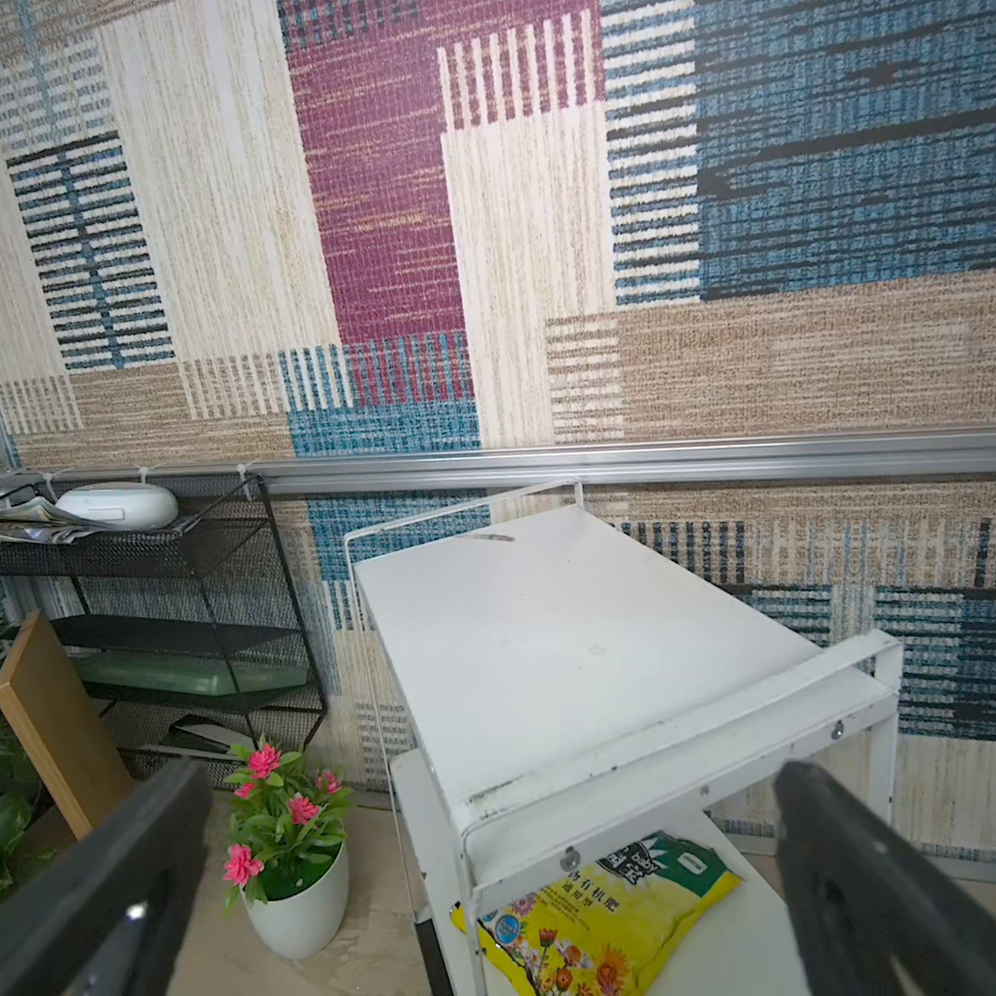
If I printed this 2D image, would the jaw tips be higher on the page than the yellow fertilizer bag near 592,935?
Yes.
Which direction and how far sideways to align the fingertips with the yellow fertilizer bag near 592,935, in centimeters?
Probably 5.6 centimeters right.
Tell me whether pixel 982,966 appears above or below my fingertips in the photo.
In the photo, pixel 982,966 is below the fingertips.
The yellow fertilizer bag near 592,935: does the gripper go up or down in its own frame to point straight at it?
Move the gripper down.
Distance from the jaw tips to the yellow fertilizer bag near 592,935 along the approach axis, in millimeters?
Looks like 129 millimeters.
